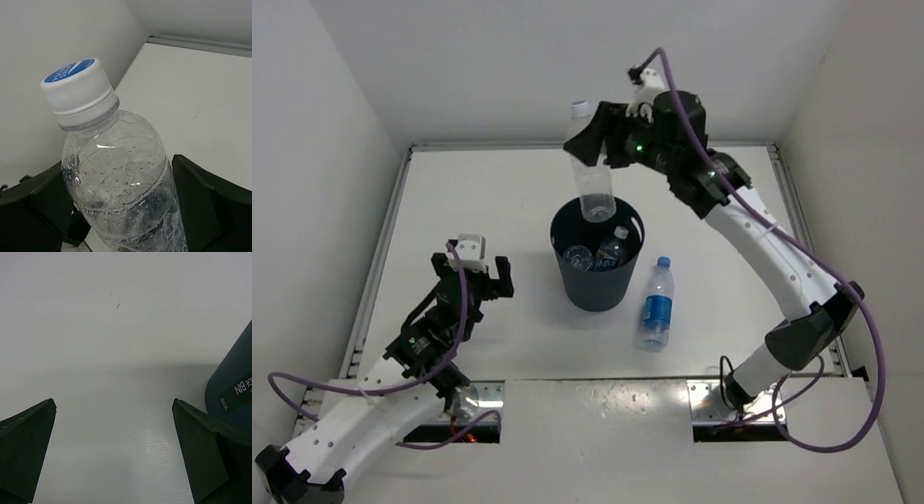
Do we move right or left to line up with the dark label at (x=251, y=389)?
right
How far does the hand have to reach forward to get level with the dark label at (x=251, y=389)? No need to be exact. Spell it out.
four centimetres
